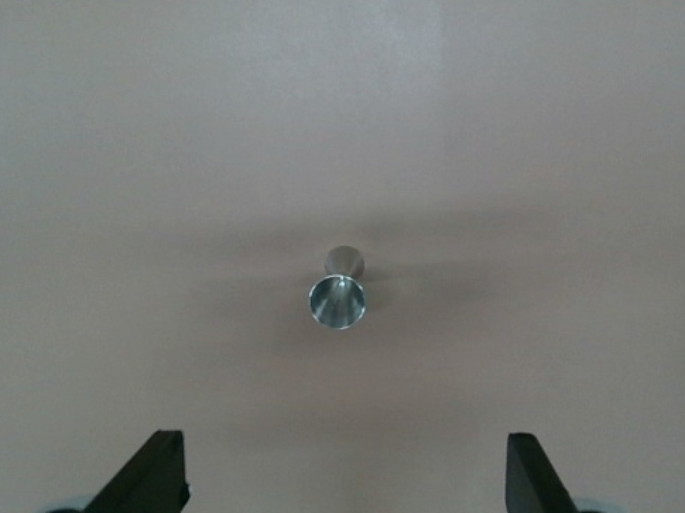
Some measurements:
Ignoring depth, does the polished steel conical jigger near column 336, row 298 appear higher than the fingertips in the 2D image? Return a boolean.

True

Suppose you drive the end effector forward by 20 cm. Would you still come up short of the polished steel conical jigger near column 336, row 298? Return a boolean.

True

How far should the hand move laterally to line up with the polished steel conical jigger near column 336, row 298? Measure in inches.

left 1.2

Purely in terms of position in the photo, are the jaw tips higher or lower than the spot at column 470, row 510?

Higher

